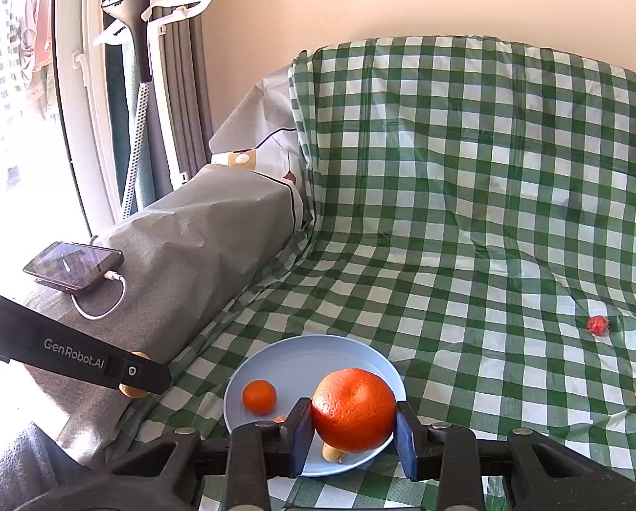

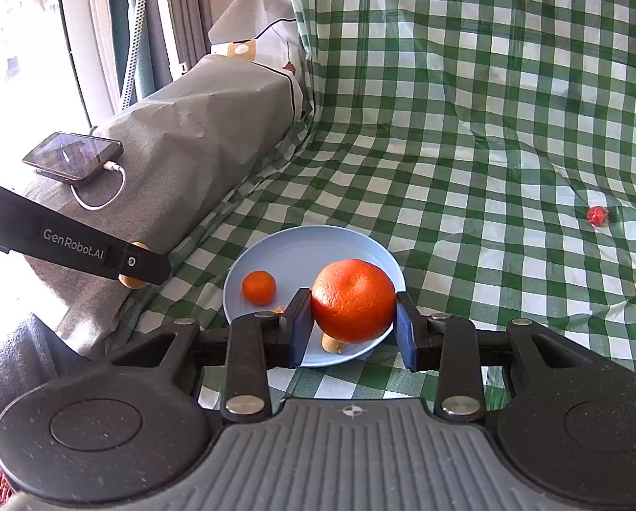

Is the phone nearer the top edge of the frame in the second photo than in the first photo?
yes

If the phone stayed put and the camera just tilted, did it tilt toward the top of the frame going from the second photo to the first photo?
yes

